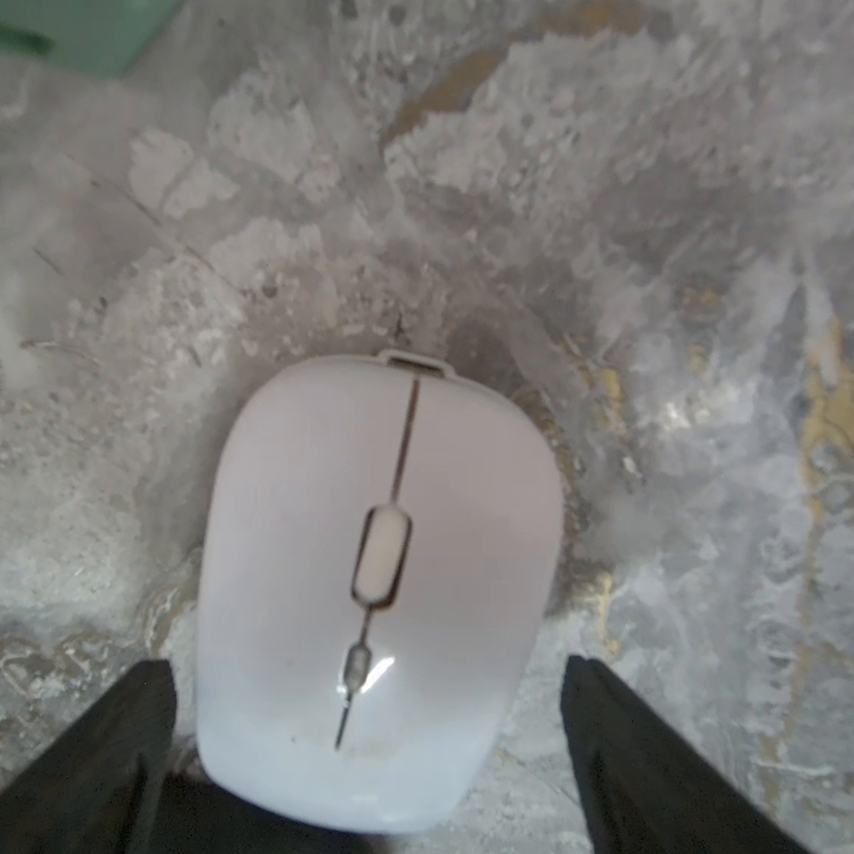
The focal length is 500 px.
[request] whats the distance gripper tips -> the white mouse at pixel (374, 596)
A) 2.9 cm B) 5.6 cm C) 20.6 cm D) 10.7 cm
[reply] A)
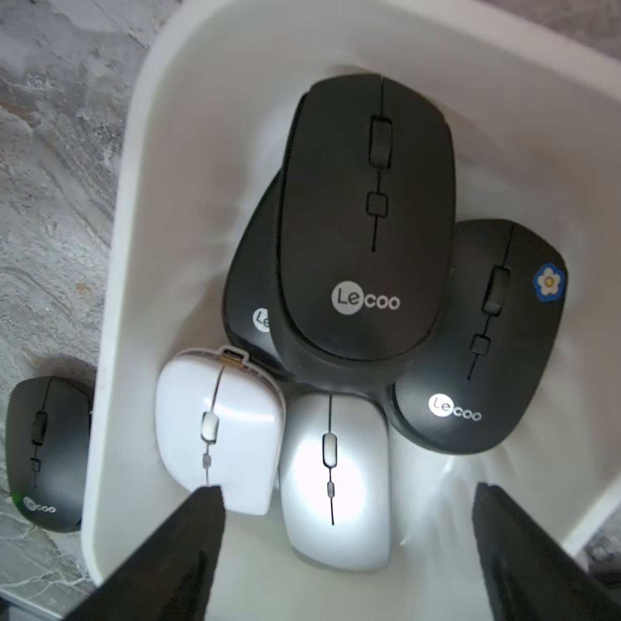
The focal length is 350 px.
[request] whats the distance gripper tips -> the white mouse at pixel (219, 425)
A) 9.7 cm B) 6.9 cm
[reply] B)
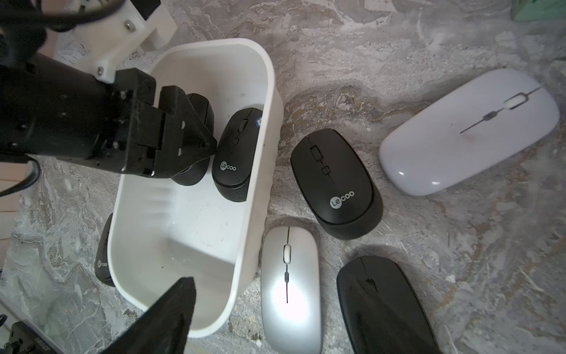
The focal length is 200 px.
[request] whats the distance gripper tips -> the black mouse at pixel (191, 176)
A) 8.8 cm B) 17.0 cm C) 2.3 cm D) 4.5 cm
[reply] B)
